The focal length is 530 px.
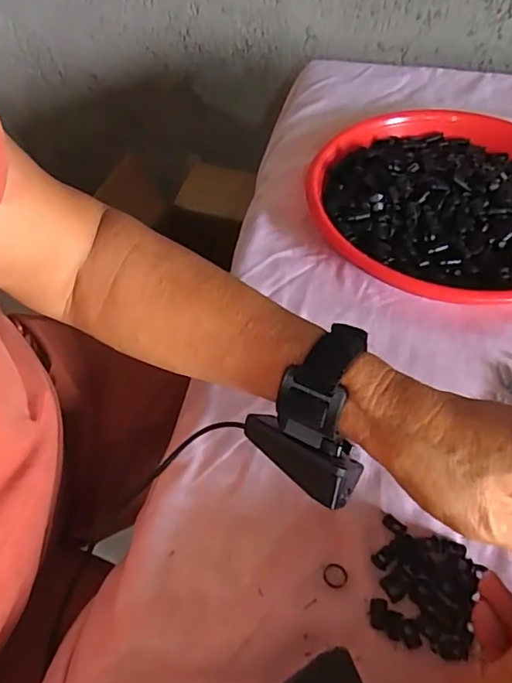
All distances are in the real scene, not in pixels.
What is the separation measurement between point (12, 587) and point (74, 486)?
0.472 feet

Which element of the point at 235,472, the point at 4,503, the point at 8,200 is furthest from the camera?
the point at 235,472

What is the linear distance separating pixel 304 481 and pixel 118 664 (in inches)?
5.71

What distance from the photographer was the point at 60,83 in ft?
3.147

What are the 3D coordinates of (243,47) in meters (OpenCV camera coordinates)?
(-0.025, -0.492, 0.875)

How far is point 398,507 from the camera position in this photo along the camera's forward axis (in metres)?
0.360

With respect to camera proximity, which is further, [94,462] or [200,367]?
[94,462]

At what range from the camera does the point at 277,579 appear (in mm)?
330

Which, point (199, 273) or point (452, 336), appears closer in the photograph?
point (199, 273)

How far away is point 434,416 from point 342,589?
0.129 m

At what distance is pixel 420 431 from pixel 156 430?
0.840ft

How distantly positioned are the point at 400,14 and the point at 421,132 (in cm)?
35.4

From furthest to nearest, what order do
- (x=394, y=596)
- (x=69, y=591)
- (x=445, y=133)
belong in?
1. (x=445, y=133)
2. (x=69, y=591)
3. (x=394, y=596)

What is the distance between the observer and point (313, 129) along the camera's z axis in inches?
23.31

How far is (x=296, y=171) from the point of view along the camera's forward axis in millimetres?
558

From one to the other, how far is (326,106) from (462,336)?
13.11 inches

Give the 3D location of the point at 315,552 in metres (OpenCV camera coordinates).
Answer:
(0.035, 0.129, 0.341)

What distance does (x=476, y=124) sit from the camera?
1.864 ft

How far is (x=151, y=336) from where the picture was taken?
331 millimetres

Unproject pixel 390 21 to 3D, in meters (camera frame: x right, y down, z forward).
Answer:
(0.199, -0.485, 0.816)

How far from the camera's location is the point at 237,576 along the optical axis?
33.0 centimetres

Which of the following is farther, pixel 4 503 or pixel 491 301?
pixel 491 301

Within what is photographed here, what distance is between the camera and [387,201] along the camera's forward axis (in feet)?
1.589
